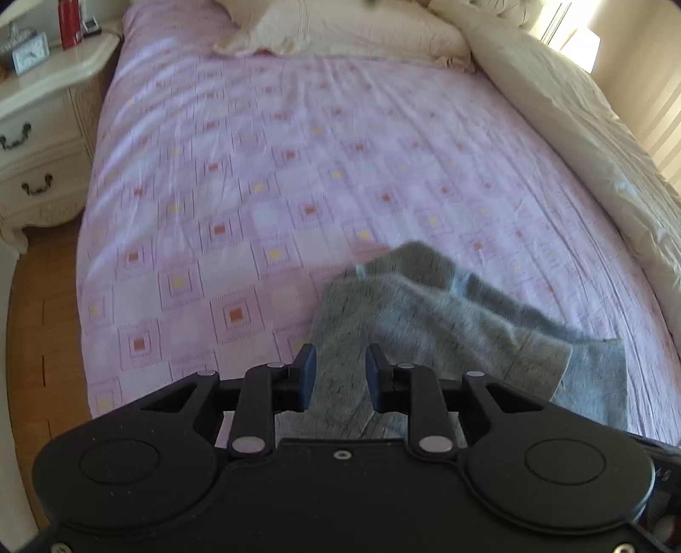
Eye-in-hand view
What distance is point (471,233) from the camera at? In cm, please. -> 33.8cm from the camera.
How much more remote from the camera is the cream pillow located at (349,31) than the pink bed located at (264,141)? In cm, please. -> Depth difference is 18.5cm.
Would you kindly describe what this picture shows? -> A black gripper is held over a crumpled grey cloth on a bed with a lilac, square-patterned sheet, with a cream pillow at the far end, a bunched cream cover on the right and a white nightstand on the left.
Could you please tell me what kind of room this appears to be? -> It appears to be a bedroom with a wooden floor.
